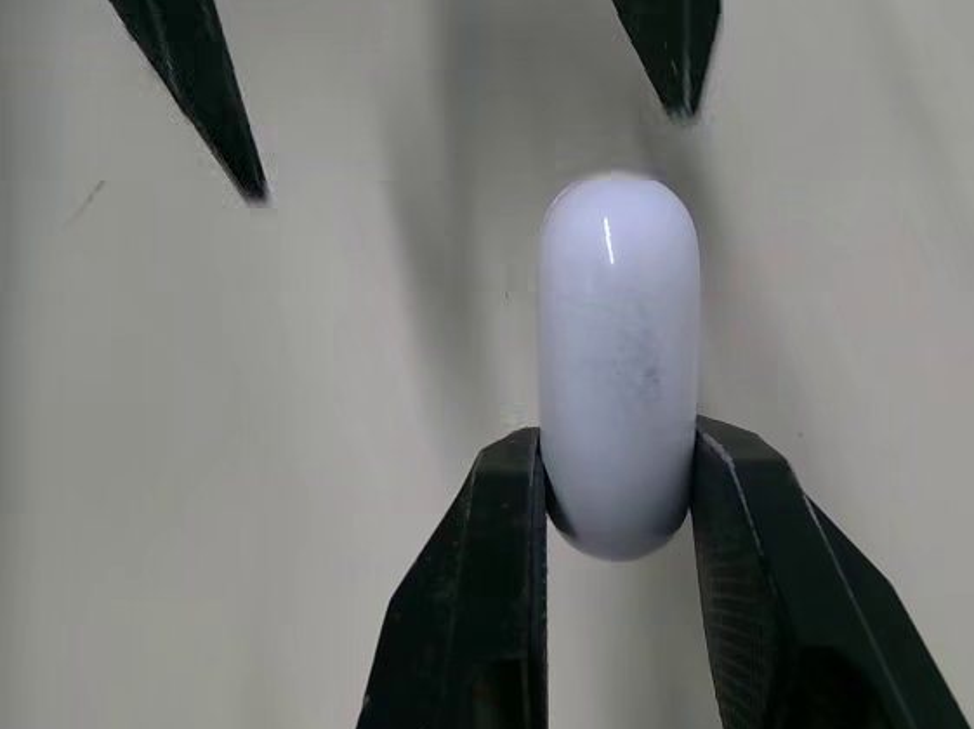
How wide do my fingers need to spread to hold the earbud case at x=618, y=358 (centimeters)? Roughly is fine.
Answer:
That'd be about 2cm.
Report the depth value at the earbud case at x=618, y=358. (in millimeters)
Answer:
Looks like 77mm.
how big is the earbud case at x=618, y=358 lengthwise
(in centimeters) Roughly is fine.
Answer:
Best guess, 5cm.
